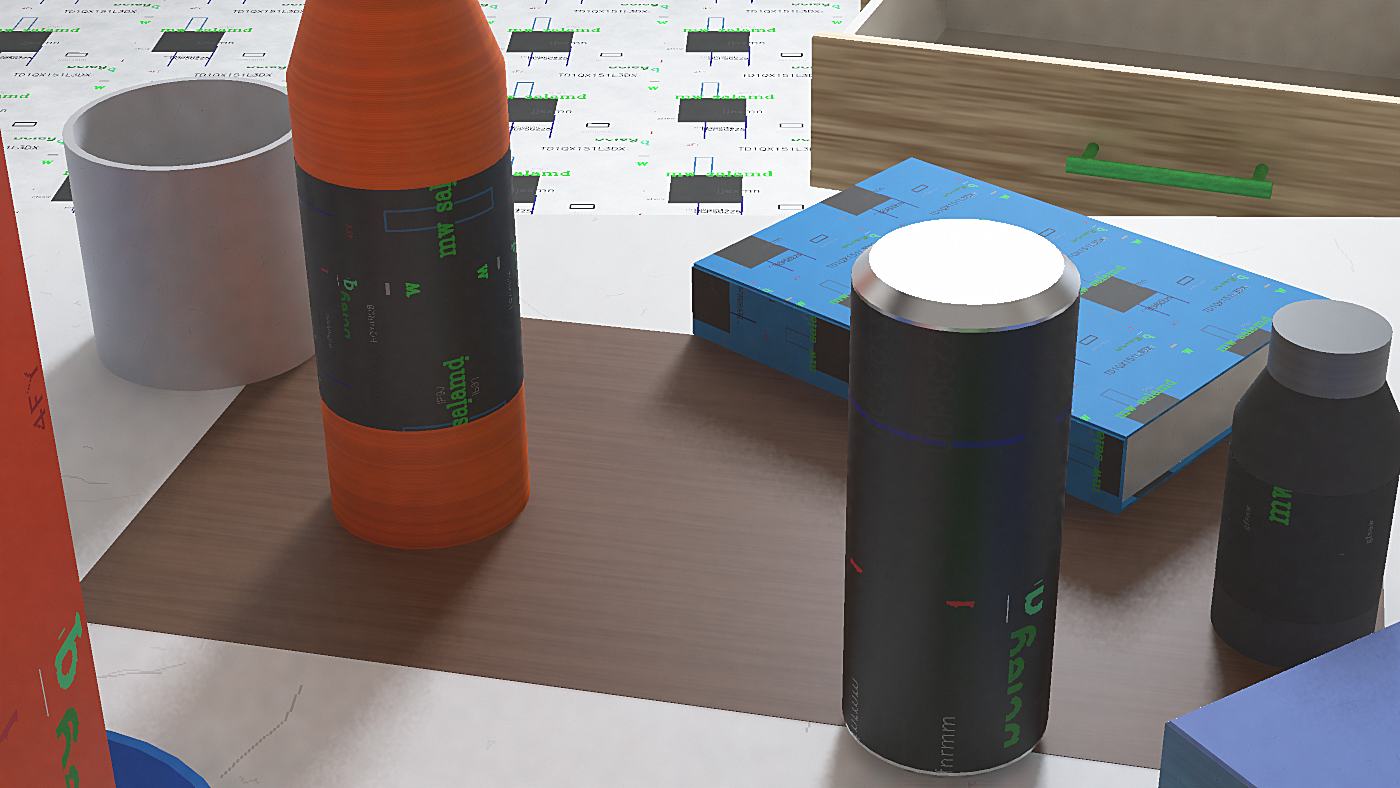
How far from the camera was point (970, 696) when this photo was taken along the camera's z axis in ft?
1.845

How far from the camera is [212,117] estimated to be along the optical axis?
794mm

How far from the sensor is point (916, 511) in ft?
1.769

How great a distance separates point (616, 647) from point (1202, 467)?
0.199 m

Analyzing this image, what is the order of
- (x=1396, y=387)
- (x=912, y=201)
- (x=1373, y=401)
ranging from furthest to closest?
(x=912, y=201), (x=1396, y=387), (x=1373, y=401)

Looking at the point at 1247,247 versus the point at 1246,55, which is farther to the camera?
the point at 1246,55

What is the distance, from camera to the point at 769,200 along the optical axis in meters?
2.798

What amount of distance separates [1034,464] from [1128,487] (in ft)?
0.533

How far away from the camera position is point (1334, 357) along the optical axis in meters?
0.579

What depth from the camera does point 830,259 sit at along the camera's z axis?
0.778 metres

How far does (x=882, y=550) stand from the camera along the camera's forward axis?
551 millimetres

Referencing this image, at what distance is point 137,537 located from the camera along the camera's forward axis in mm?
682

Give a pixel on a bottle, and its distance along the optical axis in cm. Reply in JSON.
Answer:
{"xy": [1309, 488], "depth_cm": 59.0}

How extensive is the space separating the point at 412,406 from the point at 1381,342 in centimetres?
26.3

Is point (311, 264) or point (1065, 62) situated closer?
point (311, 264)

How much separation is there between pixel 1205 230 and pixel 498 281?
32.2 centimetres

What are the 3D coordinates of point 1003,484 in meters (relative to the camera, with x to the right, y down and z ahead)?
(0.070, 0.021, 0.534)

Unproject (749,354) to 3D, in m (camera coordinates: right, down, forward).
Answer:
(0.017, -0.013, 0.773)
